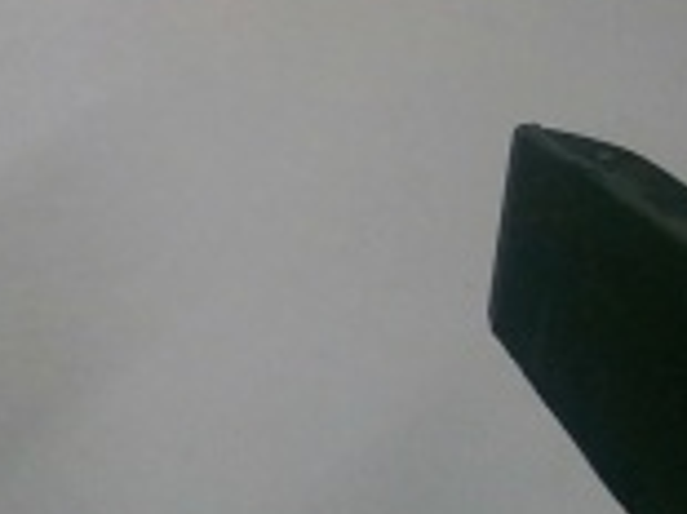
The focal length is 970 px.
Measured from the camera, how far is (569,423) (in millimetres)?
102

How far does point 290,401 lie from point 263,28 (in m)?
0.087

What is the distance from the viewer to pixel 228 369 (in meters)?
0.175

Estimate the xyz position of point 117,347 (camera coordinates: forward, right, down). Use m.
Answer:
(0.166, -0.039, 0.016)

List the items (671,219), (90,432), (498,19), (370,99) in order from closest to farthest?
1. (671,219)
2. (90,432)
3. (370,99)
4. (498,19)

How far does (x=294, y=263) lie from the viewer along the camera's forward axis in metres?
0.193

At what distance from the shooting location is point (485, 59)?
251mm

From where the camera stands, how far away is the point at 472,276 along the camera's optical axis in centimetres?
21.6

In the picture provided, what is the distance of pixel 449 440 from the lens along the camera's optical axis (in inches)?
7.67

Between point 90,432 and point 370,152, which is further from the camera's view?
point 370,152

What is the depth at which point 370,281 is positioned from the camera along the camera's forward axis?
20.1cm

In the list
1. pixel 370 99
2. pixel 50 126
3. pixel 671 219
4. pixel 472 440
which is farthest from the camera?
pixel 370 99

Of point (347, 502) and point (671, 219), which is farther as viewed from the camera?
point (347, 502)

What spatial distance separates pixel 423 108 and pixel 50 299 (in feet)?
0.347

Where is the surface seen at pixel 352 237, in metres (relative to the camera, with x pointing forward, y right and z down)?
(0.204, 0.001, -0.004)

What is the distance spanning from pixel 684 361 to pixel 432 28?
0.566 ft

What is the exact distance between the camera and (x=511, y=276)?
11.4 centimetres

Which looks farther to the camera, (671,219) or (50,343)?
(50,343)

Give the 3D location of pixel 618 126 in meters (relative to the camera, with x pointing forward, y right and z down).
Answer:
(0.265, 0.068, -0.034)

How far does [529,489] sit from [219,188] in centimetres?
8.3

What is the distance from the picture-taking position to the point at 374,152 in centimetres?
21.8

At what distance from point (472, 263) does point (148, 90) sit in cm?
7.9

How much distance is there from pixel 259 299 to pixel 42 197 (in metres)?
0.045
